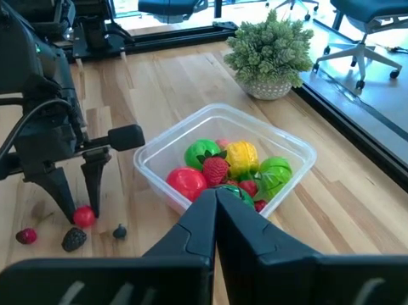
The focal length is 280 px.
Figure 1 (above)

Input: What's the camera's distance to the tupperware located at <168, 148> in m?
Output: That's 0.390 m.
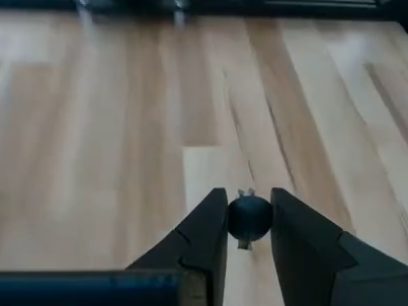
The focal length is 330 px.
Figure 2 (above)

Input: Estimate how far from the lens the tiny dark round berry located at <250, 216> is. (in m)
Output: Close to 0.097 m.
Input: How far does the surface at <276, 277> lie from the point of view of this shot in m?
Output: It's roughly 0.227 m from the lens.
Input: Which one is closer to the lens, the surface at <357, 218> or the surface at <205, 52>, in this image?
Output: Going with the surface at <357, 218>.
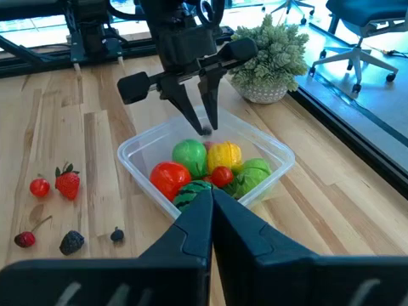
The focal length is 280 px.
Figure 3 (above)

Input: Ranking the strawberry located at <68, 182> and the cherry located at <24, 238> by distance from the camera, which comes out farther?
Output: The strawberry sits farther back.
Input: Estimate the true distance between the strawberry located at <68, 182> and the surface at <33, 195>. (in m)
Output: approx 0.060 m
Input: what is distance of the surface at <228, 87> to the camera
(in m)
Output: Somewhere near 0.600 m.
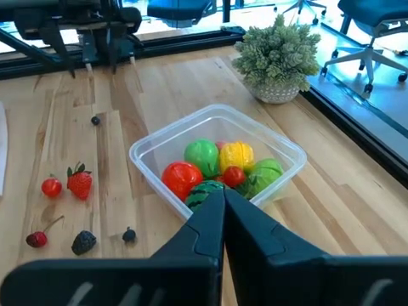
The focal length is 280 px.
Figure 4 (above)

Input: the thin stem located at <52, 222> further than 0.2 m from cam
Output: yes
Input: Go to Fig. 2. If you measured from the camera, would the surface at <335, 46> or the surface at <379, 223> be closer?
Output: It's the surface at <379, 223>.
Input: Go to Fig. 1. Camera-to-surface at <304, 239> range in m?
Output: The camera is 0.327 m from the surface at <304, 239>.
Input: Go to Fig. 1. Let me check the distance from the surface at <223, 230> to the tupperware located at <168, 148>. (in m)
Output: Looks like 0.309 m.
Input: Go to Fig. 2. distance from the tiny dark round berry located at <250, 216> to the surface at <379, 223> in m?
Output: They're about 0.208 m apart.
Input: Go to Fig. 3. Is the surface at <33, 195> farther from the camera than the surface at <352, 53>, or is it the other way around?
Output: The more distant is the surface at <352, 53>.
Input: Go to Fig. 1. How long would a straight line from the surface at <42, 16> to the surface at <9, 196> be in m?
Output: Around 0.250 m.
